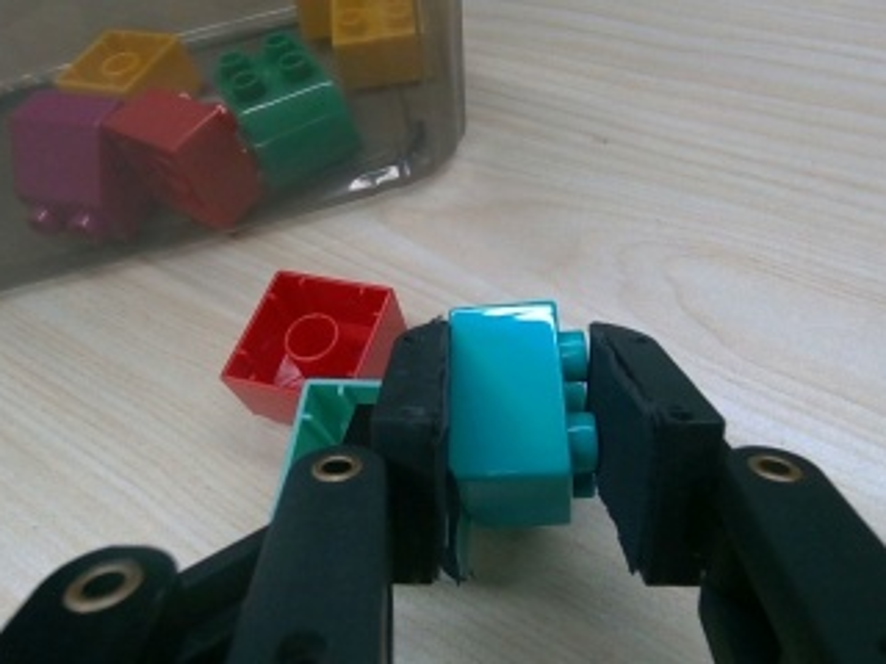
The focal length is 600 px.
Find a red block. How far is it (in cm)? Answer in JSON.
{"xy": [328, 325], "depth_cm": 14.3}
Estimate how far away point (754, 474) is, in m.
0.067
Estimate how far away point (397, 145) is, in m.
0.193
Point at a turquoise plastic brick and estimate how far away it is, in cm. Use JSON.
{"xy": [521, 446], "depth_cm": 8.8}
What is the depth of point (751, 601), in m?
0.064
